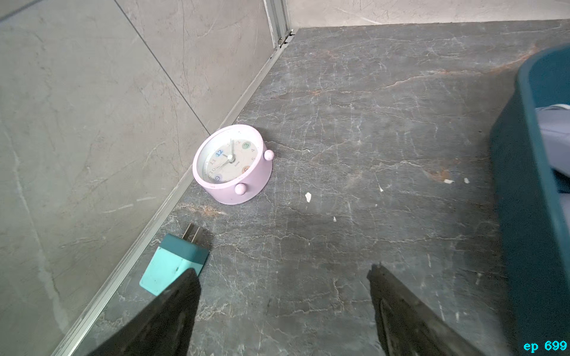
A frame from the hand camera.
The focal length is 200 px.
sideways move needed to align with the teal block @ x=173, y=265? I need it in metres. Left 0.100 meters
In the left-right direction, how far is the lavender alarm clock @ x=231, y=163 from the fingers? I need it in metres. Left 0.062 meters
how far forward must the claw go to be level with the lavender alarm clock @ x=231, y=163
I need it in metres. Around 0.147 meters
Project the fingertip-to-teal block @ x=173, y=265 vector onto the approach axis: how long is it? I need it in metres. Around 0.061 meters
